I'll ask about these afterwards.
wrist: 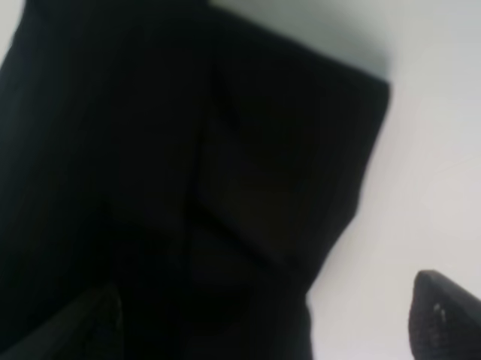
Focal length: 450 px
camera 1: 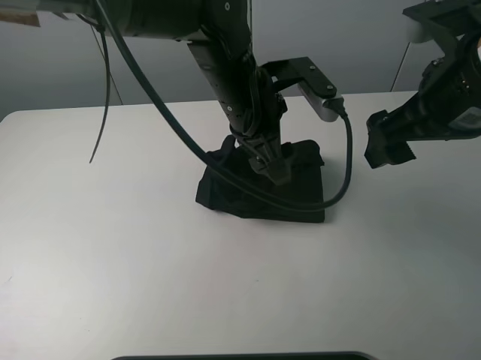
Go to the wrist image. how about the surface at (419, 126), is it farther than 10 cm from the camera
Yep.
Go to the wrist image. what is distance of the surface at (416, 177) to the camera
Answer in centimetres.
24.6 cm.
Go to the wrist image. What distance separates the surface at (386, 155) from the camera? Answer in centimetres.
24.4 cm.
